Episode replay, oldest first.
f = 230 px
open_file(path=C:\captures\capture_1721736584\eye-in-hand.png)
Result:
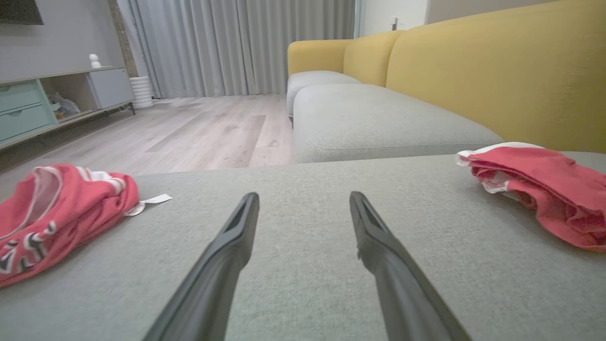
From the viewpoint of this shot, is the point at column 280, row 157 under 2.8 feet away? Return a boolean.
False
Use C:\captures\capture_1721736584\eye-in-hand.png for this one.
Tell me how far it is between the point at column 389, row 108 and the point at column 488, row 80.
1.0 feet.
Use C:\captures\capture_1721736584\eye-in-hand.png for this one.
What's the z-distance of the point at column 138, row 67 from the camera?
10.0 feet.
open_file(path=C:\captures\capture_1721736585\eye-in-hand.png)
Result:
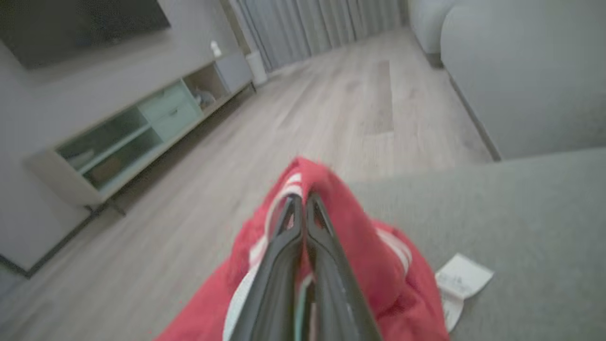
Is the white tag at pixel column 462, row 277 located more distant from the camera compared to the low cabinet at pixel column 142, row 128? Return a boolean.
False
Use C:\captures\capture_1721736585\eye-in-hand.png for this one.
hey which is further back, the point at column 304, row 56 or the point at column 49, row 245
The point at column 304, row 56.
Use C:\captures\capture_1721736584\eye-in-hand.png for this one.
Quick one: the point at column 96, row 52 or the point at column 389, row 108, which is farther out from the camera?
The point at column 96, row 52.
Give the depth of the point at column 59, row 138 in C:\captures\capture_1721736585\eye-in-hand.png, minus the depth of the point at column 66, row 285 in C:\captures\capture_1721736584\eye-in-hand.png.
3.8 feet.
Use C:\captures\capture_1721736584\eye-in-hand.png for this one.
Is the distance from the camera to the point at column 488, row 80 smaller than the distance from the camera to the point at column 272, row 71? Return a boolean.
True
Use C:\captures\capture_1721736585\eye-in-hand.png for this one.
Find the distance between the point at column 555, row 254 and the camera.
0.5 feet.
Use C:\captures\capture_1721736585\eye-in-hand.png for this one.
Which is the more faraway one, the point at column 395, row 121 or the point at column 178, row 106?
The point at column 178, row 106.
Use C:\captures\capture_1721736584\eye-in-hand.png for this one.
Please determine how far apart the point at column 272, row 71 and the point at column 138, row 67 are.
5.9 feet.
